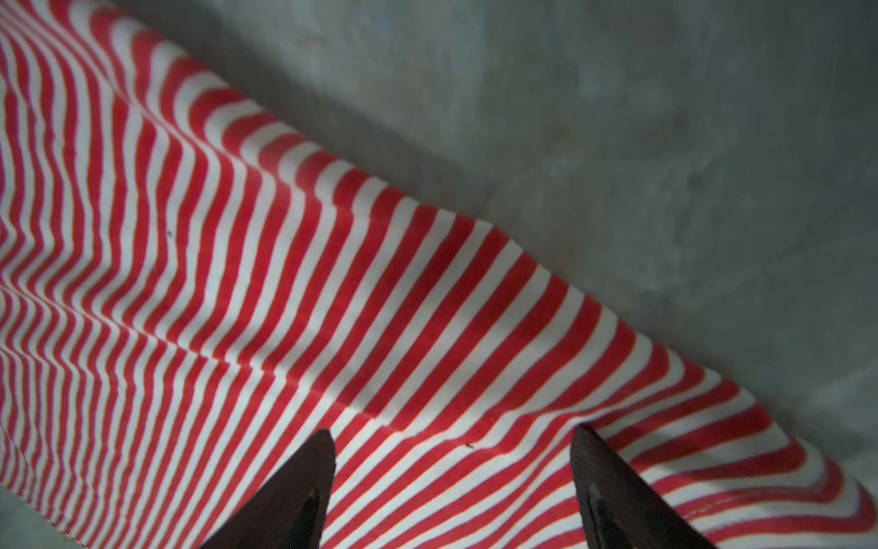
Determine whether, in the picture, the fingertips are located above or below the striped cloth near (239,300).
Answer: In the picture, the fingertips are below the striped cloth near (239,300).
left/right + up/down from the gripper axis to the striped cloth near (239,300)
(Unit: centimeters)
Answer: In the gripper's own frame, pointing the fingers straight at the striped cloth near (239,300) calls for a shift of 7.1 centimeters to the left and 3.2 centimeters up.
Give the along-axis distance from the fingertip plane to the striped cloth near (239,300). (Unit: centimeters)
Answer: Around 2.9 centimeters forward.
